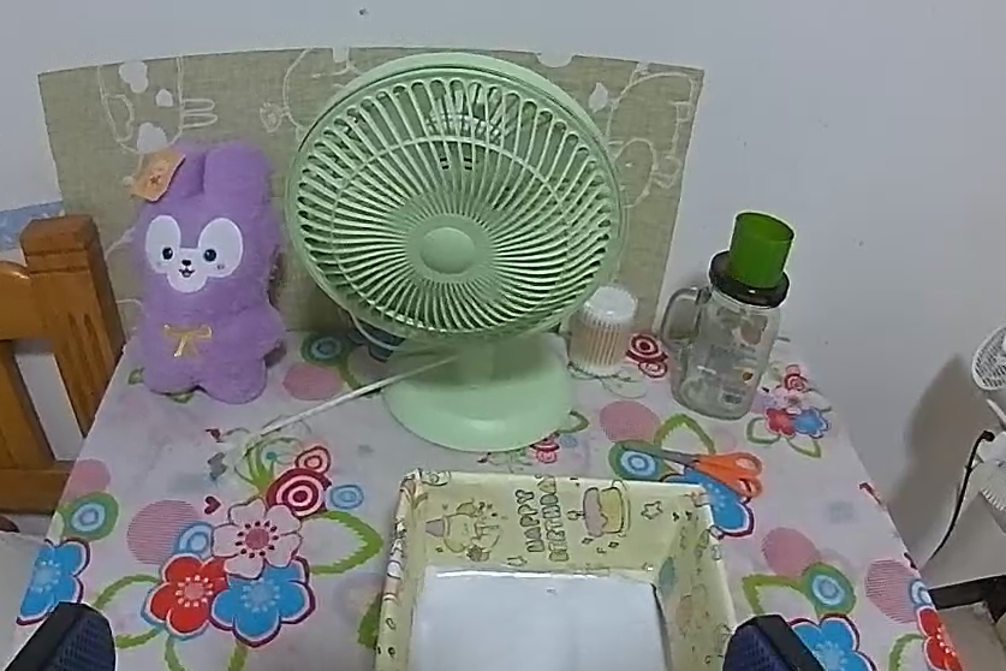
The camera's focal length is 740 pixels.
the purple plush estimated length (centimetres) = 21.7
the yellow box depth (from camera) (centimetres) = 48.4
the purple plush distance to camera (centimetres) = 60.0
